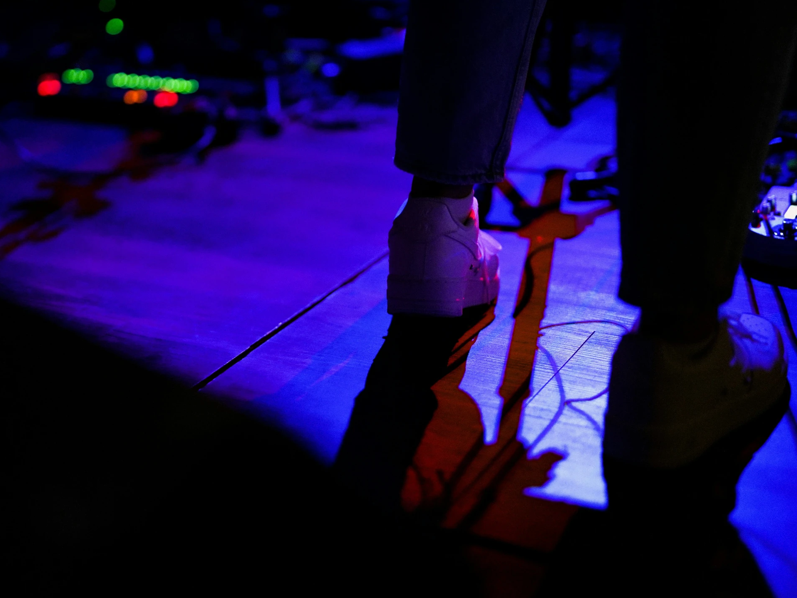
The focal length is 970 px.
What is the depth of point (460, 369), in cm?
88.6
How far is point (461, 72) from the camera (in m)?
0.869
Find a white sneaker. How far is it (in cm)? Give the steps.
Position in the image: (691, 391)
Opposite edges: (606, 432), (781, 346)
Span in pixels = √((781 − 606)² + (432 − 346)²) = 195 px
Actual span ≈ 15.0 cm
Distance = focal length × actual span ÷ span in pixels = 970 × 15.0 ÷ 195 = 74.6 cm
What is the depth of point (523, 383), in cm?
86.2
